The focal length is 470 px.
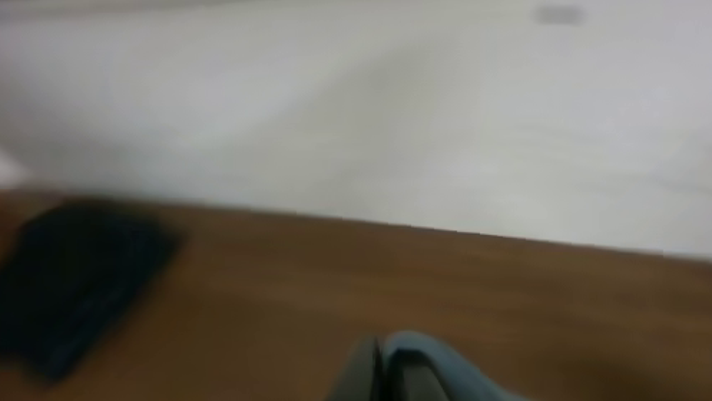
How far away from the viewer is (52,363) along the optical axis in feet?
2.185

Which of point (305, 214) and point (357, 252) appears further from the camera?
point (305, 214)

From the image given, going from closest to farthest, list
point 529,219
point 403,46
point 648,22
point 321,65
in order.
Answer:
1. point 648,22
2. point 403,46
3. point 321,65
4. point 529,219

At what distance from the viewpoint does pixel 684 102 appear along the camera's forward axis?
38.4 cm

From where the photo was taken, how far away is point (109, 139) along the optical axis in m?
0.753

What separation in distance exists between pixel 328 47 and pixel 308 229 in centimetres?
33.0

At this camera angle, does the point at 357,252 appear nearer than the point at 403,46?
No

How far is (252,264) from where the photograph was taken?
71.1 centimetres

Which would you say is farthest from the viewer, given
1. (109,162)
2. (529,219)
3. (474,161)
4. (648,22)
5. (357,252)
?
(109,162)

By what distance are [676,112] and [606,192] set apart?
0.129 meters

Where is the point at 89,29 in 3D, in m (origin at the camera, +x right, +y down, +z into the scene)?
(-0.310, -0.200, 0.554)

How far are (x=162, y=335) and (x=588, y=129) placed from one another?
0.612 metres

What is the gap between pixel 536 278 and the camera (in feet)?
1.880

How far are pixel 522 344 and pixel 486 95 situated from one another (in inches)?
11.41

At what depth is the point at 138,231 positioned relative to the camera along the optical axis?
752mm

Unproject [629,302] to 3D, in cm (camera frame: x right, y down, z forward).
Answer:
(31.9, 12.0, 52.3)

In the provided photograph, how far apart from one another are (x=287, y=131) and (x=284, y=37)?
0.145m

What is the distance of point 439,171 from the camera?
0.563 m

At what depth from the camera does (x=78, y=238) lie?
765mm

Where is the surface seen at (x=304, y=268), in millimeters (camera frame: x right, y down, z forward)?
(-73, 98, 680)

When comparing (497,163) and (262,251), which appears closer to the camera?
(497,163)

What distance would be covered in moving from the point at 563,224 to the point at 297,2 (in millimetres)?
405

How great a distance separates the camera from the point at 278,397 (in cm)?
57.4
